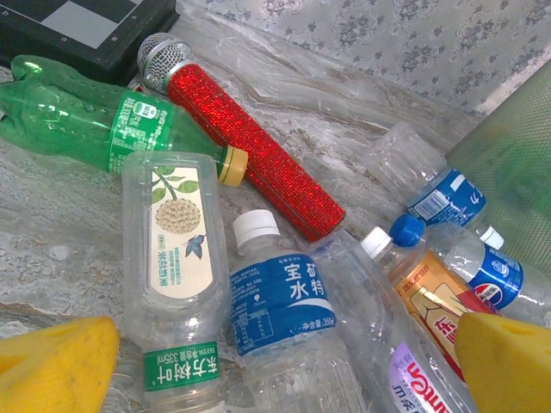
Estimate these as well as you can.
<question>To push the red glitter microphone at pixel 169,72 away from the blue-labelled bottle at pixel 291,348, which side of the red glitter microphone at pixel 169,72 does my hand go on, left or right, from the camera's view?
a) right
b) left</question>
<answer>a</answer>
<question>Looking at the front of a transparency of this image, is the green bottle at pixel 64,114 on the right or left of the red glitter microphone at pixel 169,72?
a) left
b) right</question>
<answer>a</answer>
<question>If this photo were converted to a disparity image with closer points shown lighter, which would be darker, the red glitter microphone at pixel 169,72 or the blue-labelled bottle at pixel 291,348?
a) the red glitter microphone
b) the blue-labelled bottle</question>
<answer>a</answer>
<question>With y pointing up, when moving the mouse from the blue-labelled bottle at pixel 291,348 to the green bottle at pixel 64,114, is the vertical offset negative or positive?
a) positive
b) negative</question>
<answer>a</answer>
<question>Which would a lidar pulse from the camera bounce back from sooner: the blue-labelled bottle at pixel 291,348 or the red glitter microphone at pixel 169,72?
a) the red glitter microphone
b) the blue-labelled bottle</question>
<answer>b</answer>
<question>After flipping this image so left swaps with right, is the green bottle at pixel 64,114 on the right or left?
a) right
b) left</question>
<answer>a</answer>
